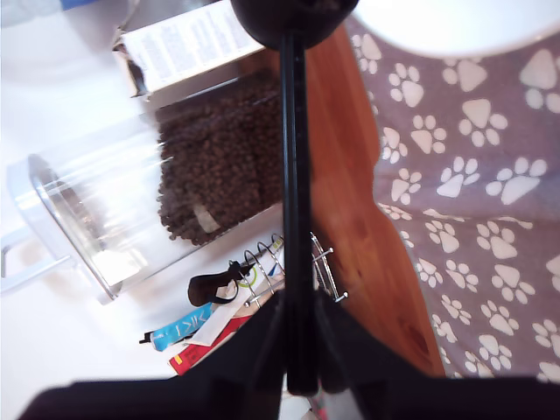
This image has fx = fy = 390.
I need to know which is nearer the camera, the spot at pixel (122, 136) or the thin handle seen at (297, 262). the thin handle seen at (297, 262)
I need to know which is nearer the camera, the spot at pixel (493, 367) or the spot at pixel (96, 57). the spot at pixel (493, 367)
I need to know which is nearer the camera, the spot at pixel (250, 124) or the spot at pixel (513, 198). the spot at pixel (513, 198)
